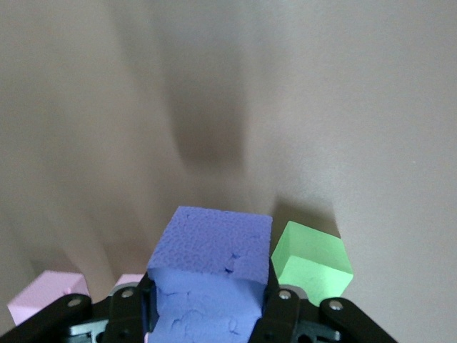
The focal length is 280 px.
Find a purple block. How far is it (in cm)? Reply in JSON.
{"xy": [208, 264], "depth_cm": 12.6}
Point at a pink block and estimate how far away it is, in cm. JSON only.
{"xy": [53, 285], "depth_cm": 35.5}
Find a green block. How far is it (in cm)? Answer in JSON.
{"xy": [310, 260], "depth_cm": 24.1}
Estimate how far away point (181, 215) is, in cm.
16.5
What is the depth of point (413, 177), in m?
0.261
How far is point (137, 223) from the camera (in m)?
0.327
